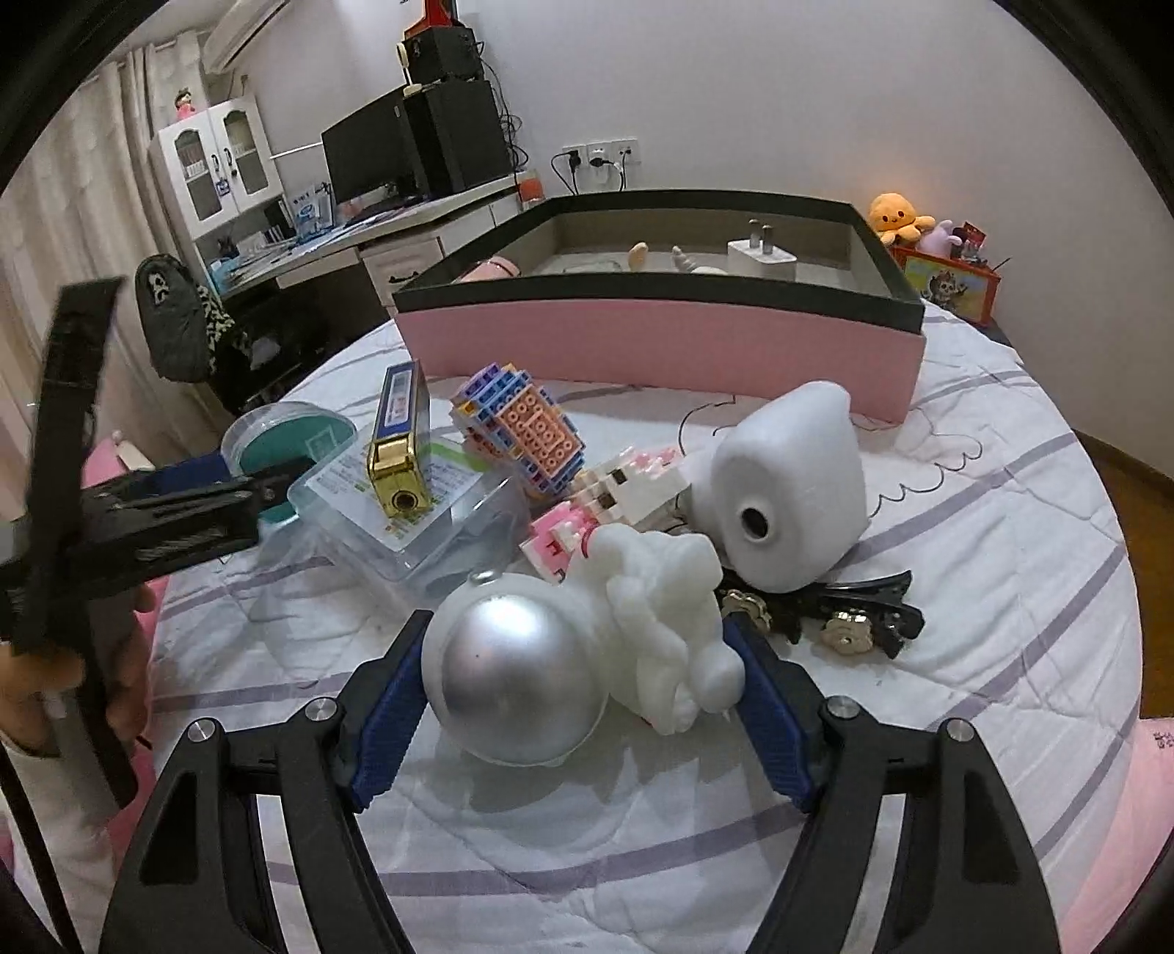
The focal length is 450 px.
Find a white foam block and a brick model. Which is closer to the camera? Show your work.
White foam block: pixel (785, 492), depth: about 9.4 cm
Brick model: pixel (522, 431), depth: about 13.8 cm
Comparison: 9.4 < 13.8
Closer: white foam block
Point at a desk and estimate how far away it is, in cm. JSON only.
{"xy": [351, 235], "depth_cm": 101.4}
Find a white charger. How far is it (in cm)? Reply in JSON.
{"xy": [761, 258], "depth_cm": 18.6}
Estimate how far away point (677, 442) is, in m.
0.178
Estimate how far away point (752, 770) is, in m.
0.092
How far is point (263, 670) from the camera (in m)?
0.133
